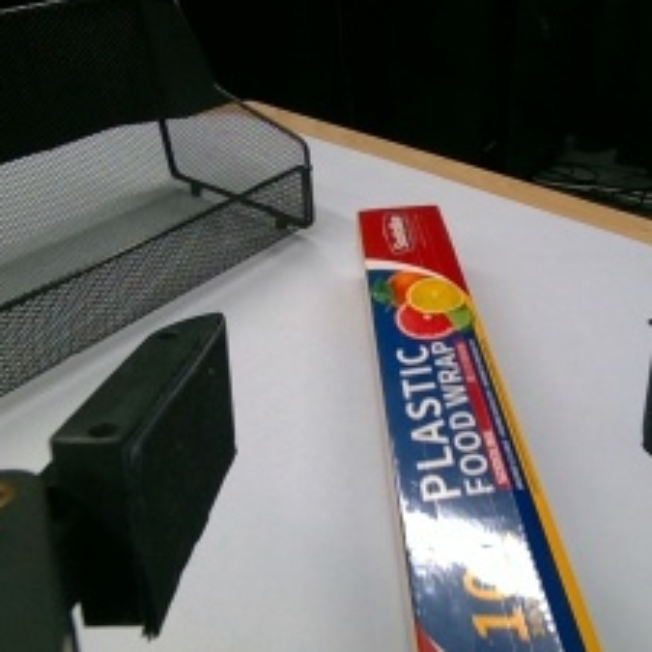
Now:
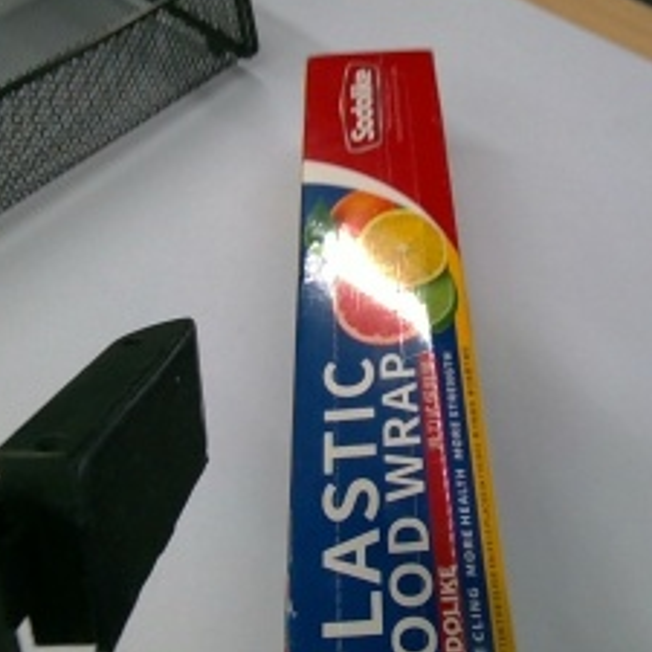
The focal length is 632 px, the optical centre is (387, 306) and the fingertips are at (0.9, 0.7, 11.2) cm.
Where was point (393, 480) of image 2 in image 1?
[448, 397]
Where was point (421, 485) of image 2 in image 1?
[466, 397]
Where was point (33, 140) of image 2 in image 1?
[145, 282]
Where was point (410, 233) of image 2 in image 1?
[438, 289]
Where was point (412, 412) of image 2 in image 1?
[455, 367]
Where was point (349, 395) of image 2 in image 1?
[414, 363]
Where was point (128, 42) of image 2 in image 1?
[216, 220]
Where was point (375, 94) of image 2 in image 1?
[405, 226]
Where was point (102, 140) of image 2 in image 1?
[199, 280]
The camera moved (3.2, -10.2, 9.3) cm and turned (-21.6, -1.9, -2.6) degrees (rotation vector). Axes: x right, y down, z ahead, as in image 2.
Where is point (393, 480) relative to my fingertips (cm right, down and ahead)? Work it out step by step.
Match in image 1: (448, 397)
Lens distortion: small
Without the rotation = (448, 397) rotated by (21.6, 1.9, 2.6) degrees = (472, 159)
Shift in y = 159 - 480 = -321 px
Pixels from centre = 159 - 306 = -147 px
Depth = (focal length · move down - pixels from centre · move ahead) / shift = (632 · (-10.2) - (-147) · 9.3) / (-321) = (-6446.4 - (-1367.1)) / (-321) = -5079.3 / (-321) = 15.8 cm
Right of the camera = (x - centre x) · depth / focal length = (393 - 387) · 15.8 / 632 = 0.2 cm
Down from the camera = (y - centre y) · depth / focal length = (480 - 306) · 15.8 / 632 = 4.4 cm
Offset = (right, down, depth) - fingertips = (0.2, 4.4, 15.8) - (0.9, 0.7, 11.2) = (-0.7, 3.7, 4.6) cm
Is that point where the fingertips would close? no
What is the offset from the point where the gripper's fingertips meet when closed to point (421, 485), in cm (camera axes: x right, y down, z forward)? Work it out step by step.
Match in image 1: (466, 397)
Lens distortion: small
Without the rotation = (466, 397) rotated by (21.6, 1.9, 2.6) degrees = (490, 159)
Shift in y = 159 - 485 = -326 px
Pixels from centre = 159 - 306 = -147 px
Depth = (focal length · move down - pixels from centre · move ahead) / shift = (632 · (-10.2) - (-147) · 9.3) / (-326) = (-6446.4 - (-1367.1)) / (-326) = -5079.3 / (-326) = 15.6 cm
Right of the camera = (x - centre x) · depth / focal length = (421 - 387) · 15.6 / 632 = 0.8 cm
Down from the camera = (y - centre y) · depth / focal length = (485 - 306) · 15.6 / 632 = 4.4 cm
Offset = (right, down, depth) - fingertips = (0.8, 4.4, 15.6) - (0.9, 0.7, 11.2) = (-0.1, 3.7, 4.4) cm
Is that point where the fingertips would close? no
